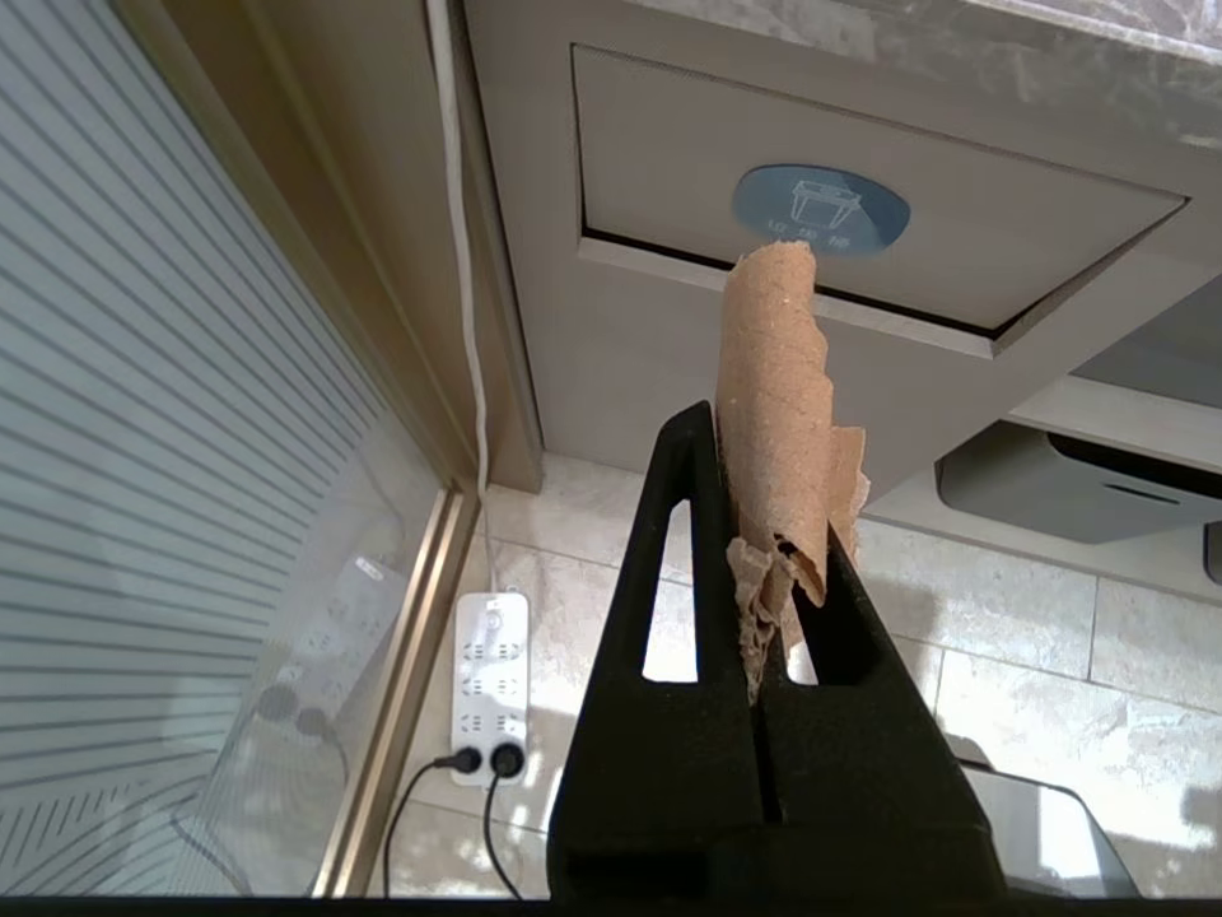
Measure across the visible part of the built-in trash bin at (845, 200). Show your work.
Real size ≈ 30.1 cm
Endpoints: (575, 138), (1100, 259)
Size in pixels = √((1100 − 575)² + (259 − 138)²) = 539 px
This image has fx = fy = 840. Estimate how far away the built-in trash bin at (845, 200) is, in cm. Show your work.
Distance = focal length × real size / size in pixels = 840 × 30.1 / 539 = 46.9 cm
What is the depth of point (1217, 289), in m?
0.534
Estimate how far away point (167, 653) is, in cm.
45.0
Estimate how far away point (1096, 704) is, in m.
1.096
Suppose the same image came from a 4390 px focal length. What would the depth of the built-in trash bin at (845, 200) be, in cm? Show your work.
Distance = focal length × real size / size in pixels = 4390 × 30.1 / 539 = 245.2 cm
